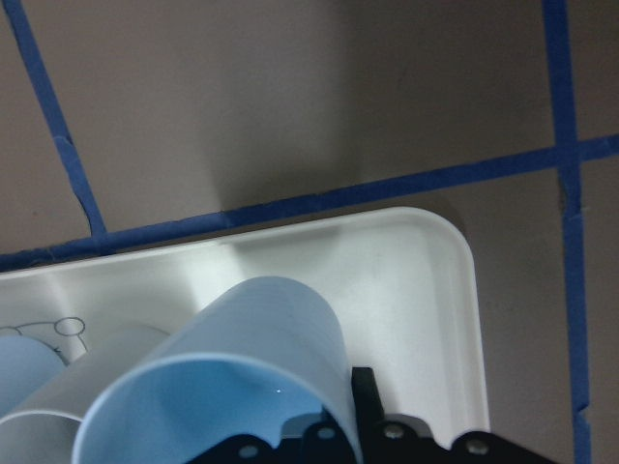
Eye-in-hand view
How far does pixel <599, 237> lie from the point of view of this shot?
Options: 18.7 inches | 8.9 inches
8.9 inches
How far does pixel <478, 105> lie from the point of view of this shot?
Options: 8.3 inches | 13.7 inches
8.3 inches
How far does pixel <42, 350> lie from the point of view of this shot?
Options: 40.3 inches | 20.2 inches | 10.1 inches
10.1 inches
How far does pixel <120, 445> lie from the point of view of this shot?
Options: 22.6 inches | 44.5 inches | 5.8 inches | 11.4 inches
5.8 inches
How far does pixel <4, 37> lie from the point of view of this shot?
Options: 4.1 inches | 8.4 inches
8.4 inches
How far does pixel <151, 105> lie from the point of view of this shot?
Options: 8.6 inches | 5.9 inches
8.6 inches
